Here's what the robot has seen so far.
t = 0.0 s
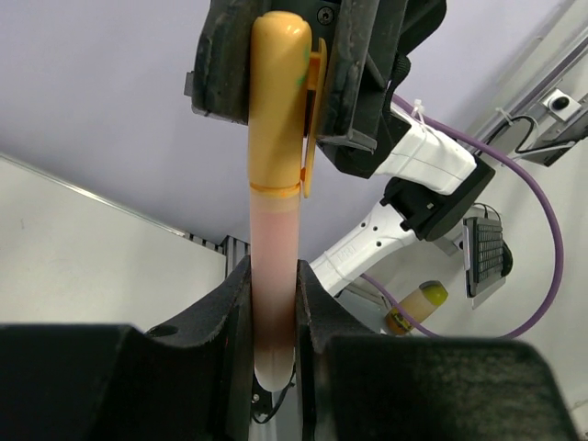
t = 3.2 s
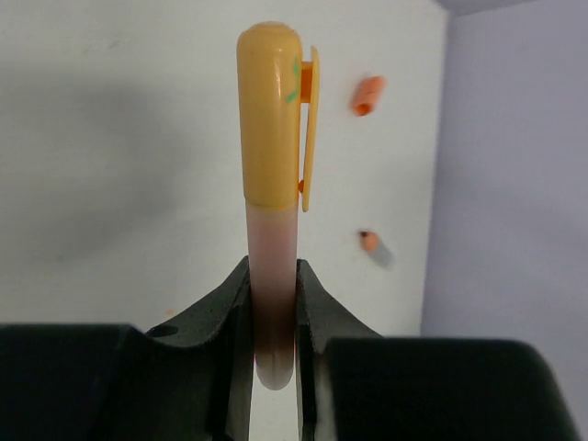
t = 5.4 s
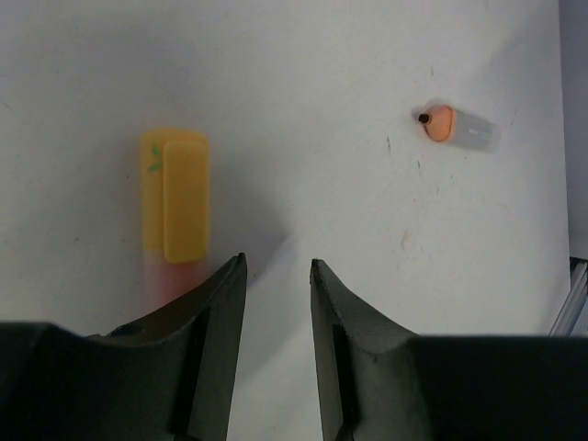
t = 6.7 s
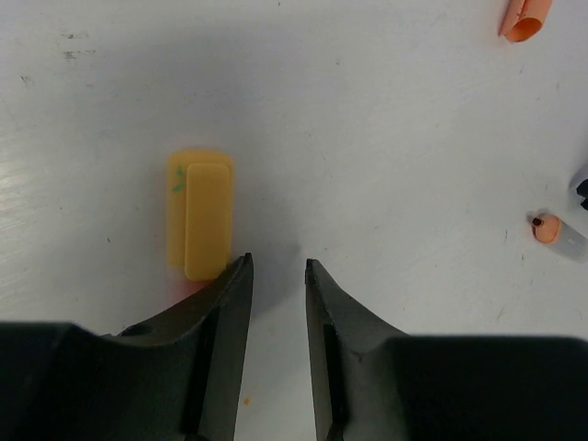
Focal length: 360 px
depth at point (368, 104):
174 mm
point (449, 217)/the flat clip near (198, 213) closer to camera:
The flat clip near (198, 213)
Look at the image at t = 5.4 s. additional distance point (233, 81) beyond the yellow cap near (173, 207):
24 mm
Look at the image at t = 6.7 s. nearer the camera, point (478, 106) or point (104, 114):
Point (104, 114)
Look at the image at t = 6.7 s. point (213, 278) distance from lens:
128 mm
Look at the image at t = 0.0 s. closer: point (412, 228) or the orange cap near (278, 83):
The orange cap near (278, 83)
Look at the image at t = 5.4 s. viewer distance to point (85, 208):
116 mm
